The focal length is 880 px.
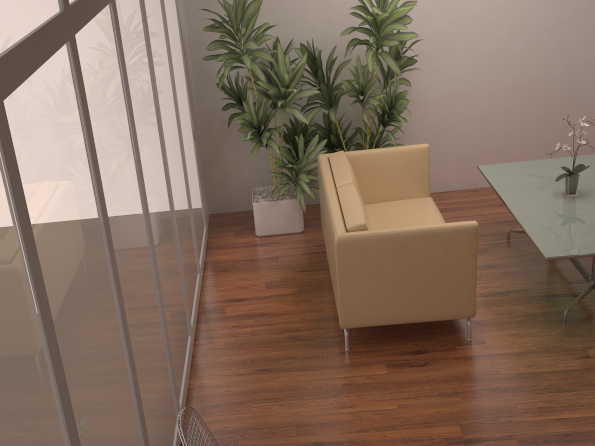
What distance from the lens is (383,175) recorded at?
7.11 meters

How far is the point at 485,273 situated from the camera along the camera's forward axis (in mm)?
6700

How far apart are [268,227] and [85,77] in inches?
175

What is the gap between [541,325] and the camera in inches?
232

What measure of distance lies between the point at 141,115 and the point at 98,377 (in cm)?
198

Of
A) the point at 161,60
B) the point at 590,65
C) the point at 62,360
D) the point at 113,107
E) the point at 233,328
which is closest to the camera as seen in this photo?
the point at 62,360

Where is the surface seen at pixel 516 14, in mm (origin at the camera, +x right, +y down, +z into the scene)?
(1819, -1725, 7909)

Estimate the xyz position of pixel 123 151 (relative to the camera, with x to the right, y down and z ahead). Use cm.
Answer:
(-79, -32, 402)

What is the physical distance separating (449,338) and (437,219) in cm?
113

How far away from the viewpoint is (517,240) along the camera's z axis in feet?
23.7

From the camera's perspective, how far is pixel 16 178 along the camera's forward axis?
7.56 feet

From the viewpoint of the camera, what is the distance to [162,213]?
5.10 metres

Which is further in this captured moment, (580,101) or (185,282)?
(580,101)

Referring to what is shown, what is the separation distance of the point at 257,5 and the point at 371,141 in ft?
5.05

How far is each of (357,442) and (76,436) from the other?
8.07 ft

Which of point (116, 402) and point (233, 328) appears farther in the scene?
point (233, 328)

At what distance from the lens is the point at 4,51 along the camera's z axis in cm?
236

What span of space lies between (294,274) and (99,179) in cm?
369

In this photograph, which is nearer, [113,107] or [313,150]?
[113,107]

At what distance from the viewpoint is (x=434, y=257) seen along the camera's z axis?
5542 mm

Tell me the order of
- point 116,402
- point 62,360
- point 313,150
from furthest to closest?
point 313,150
point 116,402
point 62,360

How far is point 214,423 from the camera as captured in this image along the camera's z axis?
5052 millimetres

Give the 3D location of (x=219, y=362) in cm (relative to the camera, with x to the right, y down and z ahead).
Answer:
(-51, 91, 573)
